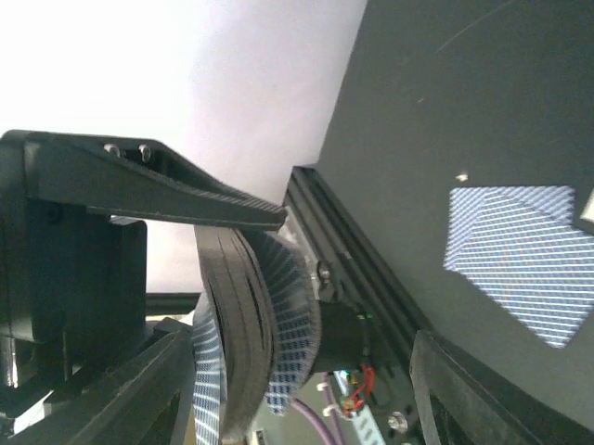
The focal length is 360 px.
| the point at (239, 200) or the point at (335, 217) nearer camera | point at (239, 200) |
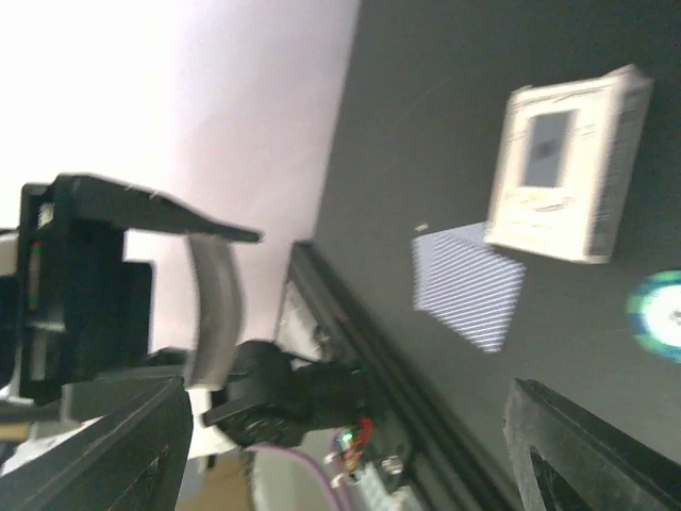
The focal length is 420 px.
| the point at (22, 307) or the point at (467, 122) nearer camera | point at (22, 307) |
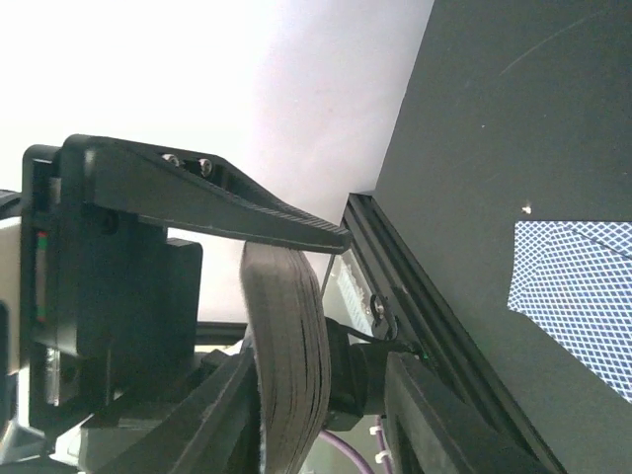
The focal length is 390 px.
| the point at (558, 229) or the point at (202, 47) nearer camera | point at (558, 229) |
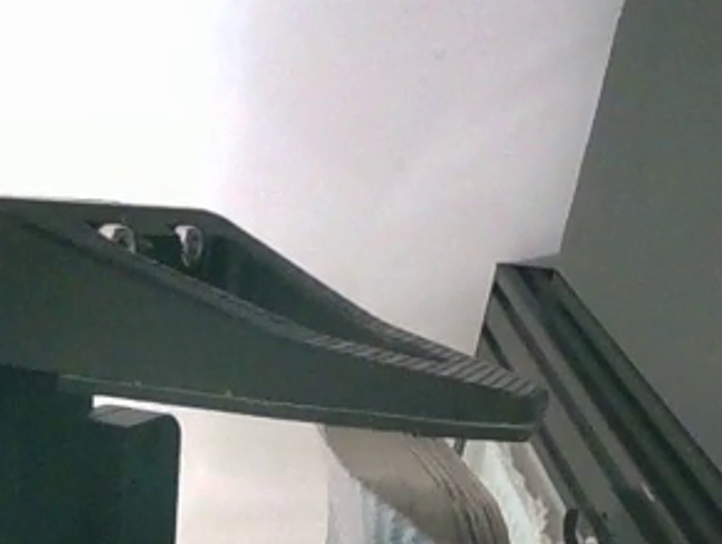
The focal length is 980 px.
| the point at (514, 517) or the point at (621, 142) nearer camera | point at (621, 142) |
